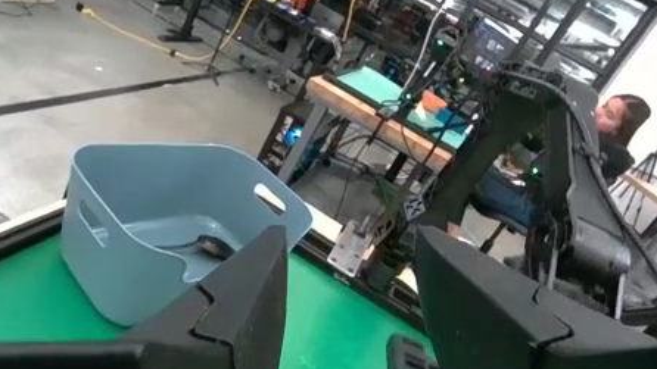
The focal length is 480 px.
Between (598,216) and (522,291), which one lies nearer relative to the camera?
(522,291)

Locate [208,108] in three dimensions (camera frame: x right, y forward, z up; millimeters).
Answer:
(-849, 3312, 541)

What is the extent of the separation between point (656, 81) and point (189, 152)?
473.0cm

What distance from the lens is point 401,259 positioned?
732 mm

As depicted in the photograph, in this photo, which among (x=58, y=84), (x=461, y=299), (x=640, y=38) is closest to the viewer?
(x=461, y=299)

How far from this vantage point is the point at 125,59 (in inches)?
130.76

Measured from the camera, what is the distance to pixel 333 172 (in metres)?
2.982

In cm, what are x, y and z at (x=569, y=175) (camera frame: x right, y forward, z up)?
(21.7, 43.9, 0.8)

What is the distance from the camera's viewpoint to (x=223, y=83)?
154.01 inches

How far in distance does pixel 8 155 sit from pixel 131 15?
2.854 meters

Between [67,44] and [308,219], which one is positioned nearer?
[308,219]

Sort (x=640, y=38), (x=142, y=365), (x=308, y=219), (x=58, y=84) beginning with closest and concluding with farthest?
(x=142, y=365)
(x=308, y=219)
(x=58, y=84)
(x=640, y=38)

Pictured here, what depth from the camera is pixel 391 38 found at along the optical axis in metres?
4.454

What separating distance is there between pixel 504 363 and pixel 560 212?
39.3 cm

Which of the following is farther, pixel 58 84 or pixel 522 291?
pixel 58 84

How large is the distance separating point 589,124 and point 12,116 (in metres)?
2.354

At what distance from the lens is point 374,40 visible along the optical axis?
446.1cm

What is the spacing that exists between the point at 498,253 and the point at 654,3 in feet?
9.061

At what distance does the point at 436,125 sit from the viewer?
2.247 metres

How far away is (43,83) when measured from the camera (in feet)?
8.167

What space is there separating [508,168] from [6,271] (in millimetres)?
2146

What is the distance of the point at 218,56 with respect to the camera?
4.471 m

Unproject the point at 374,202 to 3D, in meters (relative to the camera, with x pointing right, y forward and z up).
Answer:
(0.276, 2.911, -0.104)
